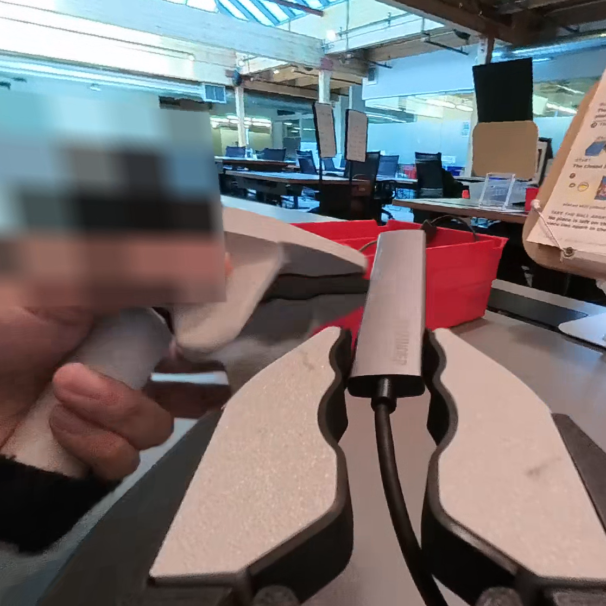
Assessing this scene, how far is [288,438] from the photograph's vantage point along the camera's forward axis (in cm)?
8.6

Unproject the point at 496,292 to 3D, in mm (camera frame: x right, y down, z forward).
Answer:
(314, -15, 669)

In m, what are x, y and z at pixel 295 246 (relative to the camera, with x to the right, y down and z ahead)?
(-0.001, -0.019, 0.168)

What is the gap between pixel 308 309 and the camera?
196 millimetres

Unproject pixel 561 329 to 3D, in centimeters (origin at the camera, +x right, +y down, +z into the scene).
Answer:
(32.0, 3.3, 49.0)

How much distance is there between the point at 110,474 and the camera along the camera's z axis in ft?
0.554

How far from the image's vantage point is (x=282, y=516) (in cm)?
6.9

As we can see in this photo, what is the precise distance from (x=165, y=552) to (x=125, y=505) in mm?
13

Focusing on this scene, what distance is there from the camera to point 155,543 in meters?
0.068

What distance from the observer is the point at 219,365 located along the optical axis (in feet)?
0.655

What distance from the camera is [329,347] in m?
0.115

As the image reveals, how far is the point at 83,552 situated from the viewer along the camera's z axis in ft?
0.225

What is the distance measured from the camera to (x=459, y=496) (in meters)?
0.067
